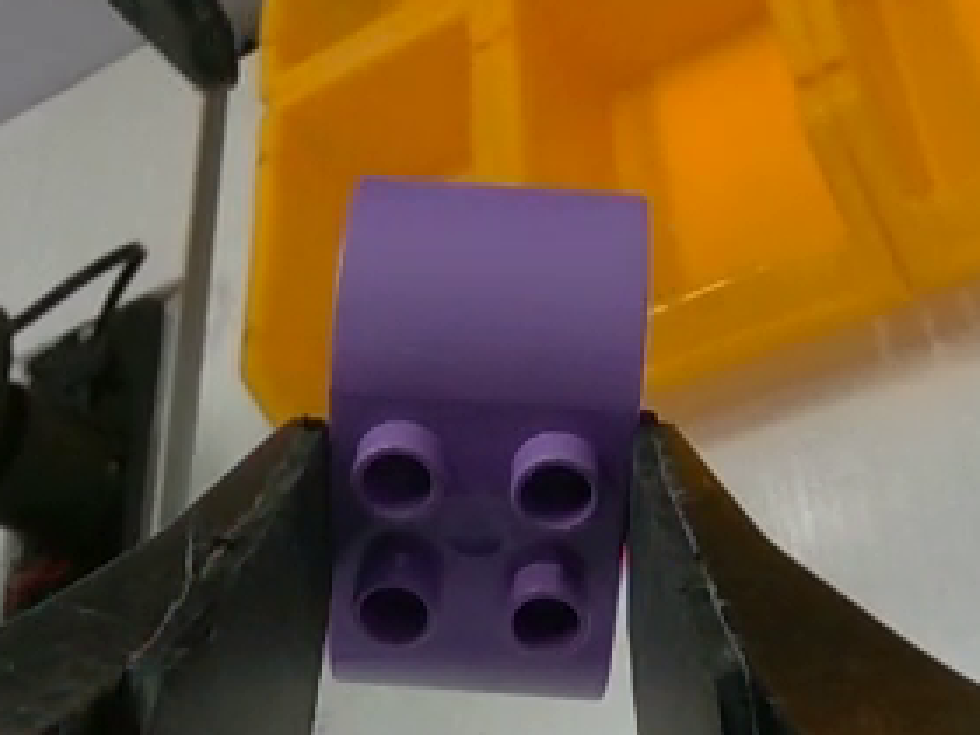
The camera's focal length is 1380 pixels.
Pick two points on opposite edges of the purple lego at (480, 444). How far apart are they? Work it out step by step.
Real size ≈ 5.6 cm
Endpoints: (460, 688), (502, 185)
Apparent size = √((502 - 460)² + (688 - 185)²) = 505 px
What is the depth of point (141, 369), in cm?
67.0
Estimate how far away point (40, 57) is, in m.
0.832
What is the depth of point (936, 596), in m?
0.417
